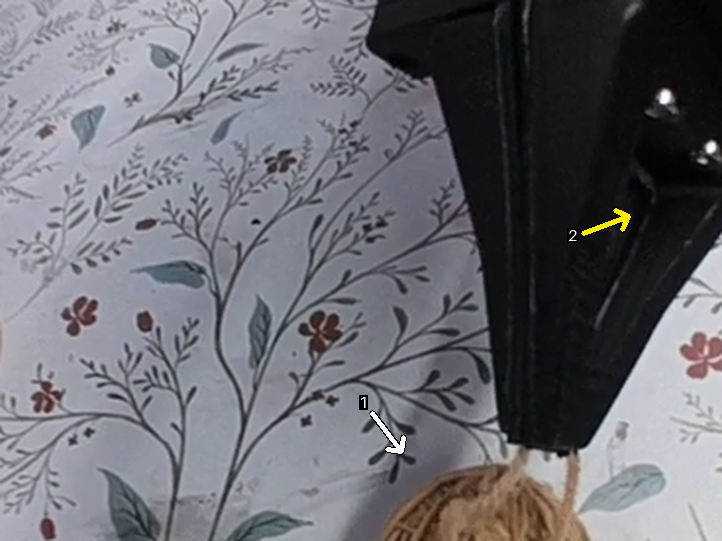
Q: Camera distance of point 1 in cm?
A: 19.8 cm.
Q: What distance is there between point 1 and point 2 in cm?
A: 10.3 cm.
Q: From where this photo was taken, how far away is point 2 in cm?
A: 13.2 cm.
